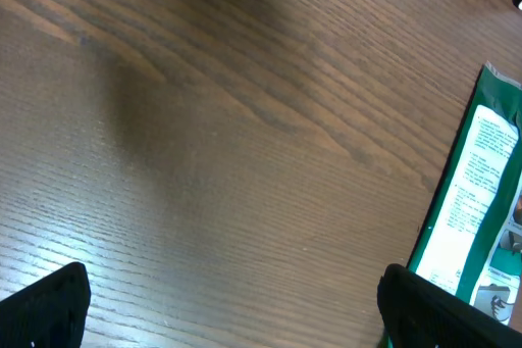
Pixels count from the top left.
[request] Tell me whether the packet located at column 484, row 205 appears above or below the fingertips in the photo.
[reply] above
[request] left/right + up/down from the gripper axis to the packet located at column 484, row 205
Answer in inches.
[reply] right 9.5; down 4.0
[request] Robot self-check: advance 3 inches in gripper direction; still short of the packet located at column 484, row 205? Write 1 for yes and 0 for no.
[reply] 1
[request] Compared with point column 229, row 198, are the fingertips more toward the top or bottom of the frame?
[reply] bottom
